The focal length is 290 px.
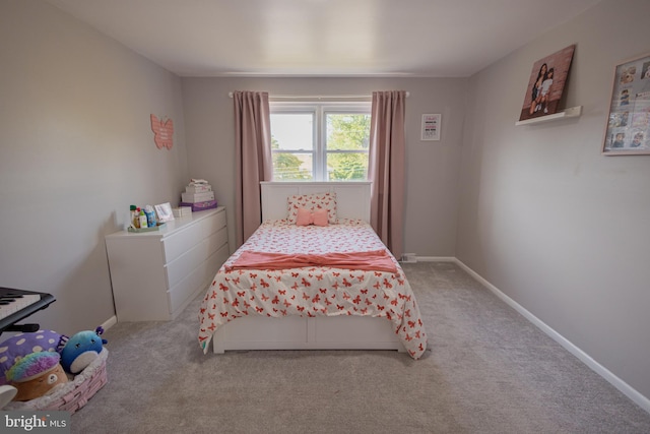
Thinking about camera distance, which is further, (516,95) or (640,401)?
(516,95)

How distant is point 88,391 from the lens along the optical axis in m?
1.62

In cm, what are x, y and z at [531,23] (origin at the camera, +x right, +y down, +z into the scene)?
(155, -145, 216)

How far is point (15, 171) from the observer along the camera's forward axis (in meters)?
1.66

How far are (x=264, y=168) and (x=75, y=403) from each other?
2692 mm

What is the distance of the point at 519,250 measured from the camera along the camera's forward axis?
8.60 feet

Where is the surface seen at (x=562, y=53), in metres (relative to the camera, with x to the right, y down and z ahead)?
(1.75, -1.20, 2.12)

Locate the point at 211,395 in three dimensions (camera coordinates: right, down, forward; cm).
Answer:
(-66, 104, 168)

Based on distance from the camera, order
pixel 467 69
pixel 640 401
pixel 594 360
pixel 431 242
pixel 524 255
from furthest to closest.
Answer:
pixel 431 242 > pixel 467 69 > pixel 524 255 > pixel 594 360 > pixel 640 401

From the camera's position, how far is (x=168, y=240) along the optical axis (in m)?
2.42

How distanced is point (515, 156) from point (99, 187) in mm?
3585

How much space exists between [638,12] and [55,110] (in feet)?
11.7

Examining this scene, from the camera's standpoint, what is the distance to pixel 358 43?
2.52m

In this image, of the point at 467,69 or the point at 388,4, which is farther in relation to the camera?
the point at 467,69

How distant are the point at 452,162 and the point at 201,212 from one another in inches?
123

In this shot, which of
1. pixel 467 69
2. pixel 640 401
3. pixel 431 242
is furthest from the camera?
pixel 431 242

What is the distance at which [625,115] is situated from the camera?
5.53ft

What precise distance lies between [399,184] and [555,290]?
1.89m

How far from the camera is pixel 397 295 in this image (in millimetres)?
1955

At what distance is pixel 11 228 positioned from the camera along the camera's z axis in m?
1.63

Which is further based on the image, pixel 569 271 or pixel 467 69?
pixel 467 69

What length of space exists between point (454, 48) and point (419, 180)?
152 cm

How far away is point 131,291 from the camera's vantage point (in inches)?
94.7
